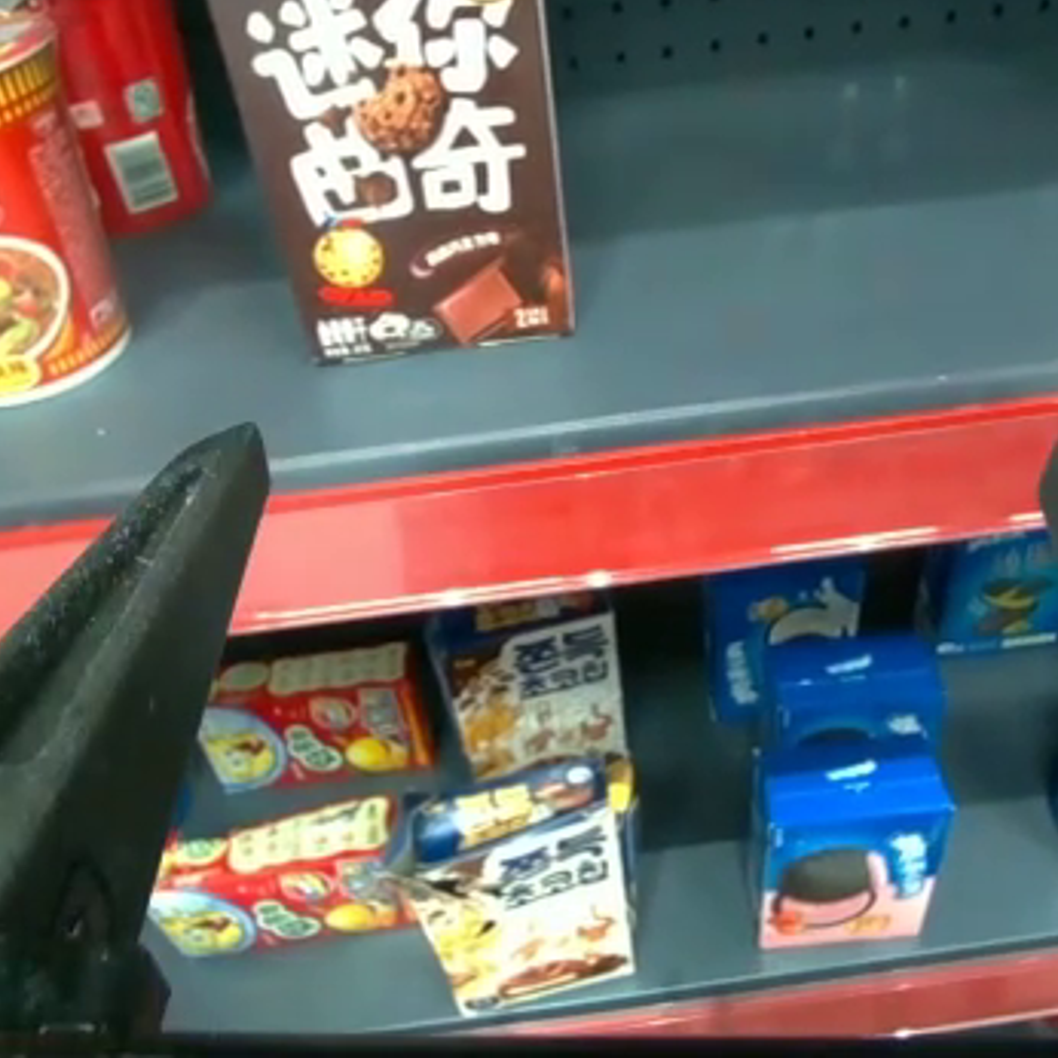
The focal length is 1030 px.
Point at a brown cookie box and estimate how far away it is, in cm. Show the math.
Position in the image: (380, 47)
Endpoints: (255, 161), (550, 133)
Size in pixels = √((550 − 255)² + (161 − 133)²) = 296 px
Real size ≈ 8.7 cm
Distance = focal length × real size ÷ size in pixels = 1030 × 8.7 ÷ 296 = 30.3 cm
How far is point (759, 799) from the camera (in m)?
0.539
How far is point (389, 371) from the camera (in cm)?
33.9
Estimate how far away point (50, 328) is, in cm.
33.3
